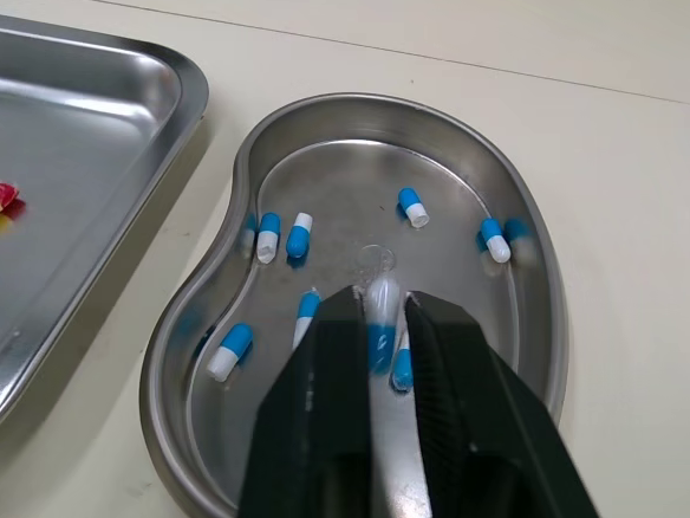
Question: Which one is closer up, pixel 359,164 or the blue-white capsule at 379,324? Answer in a sentence.
Answer: Between pixel 359,164 and the blue-white capsule at 379,324, the one that comes first in depth is the blue-white capsule at 379,324.

Question: Does pixel 500,88 fall at a range of less than 600 millimetres from the camera? Write 1 for yes and 0 for no.
Answer: 1

Question: Need the farther of pixel 464,147 and pixel 38,490 from the camera. Answer in a sentence.
Answer: Of pixel 464,147 and pixel 38,490, the more remote from the camera is pixel 464,147.

